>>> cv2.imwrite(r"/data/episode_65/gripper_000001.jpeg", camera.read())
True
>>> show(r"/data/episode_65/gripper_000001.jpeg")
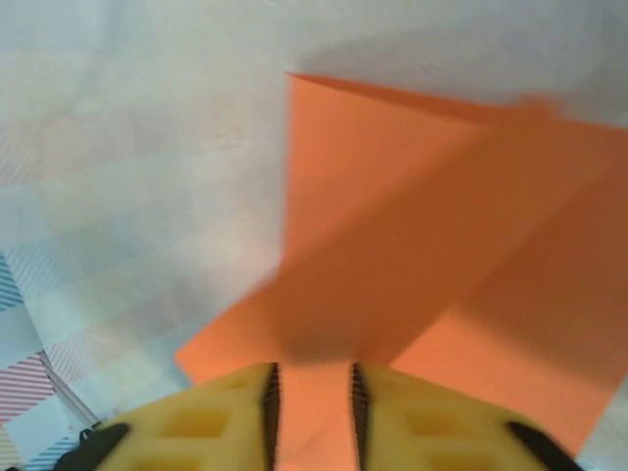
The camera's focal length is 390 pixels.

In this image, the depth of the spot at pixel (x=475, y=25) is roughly 7.7 cm.
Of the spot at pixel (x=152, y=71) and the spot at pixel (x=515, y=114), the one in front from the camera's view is the spot at pixel (x=515, y=114).
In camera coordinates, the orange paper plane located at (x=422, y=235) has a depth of 9.6 cm.
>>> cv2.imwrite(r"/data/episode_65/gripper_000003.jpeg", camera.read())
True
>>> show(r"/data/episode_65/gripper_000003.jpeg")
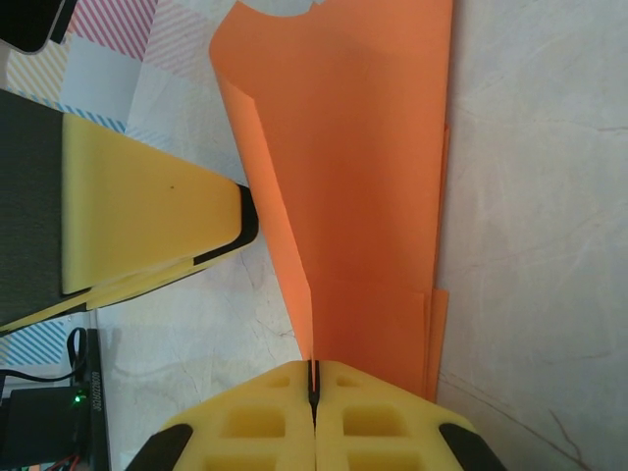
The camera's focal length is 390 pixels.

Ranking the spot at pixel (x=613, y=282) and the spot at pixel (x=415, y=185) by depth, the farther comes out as the spot at pixel (x=415, y=185).
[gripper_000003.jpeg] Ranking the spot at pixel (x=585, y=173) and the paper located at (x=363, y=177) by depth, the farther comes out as the paper located at (x=363, y=177).
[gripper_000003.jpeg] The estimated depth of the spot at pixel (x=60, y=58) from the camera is 47.2 cm.
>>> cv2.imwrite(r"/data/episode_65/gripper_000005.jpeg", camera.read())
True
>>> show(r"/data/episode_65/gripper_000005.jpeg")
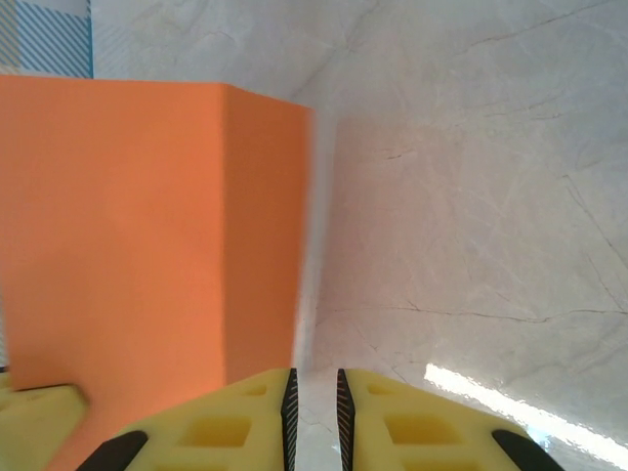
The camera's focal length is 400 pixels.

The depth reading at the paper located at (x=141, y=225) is 15.8 cm.
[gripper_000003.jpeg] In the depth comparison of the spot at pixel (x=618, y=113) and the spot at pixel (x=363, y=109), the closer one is the spot at pixel (x=618, y=113).
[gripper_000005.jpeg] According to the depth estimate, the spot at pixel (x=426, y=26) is 19.2 cm from the camera.
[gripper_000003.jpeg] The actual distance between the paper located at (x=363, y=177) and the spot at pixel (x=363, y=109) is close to 1.9 cm.
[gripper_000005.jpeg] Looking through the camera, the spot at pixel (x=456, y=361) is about 19.5 cm away.
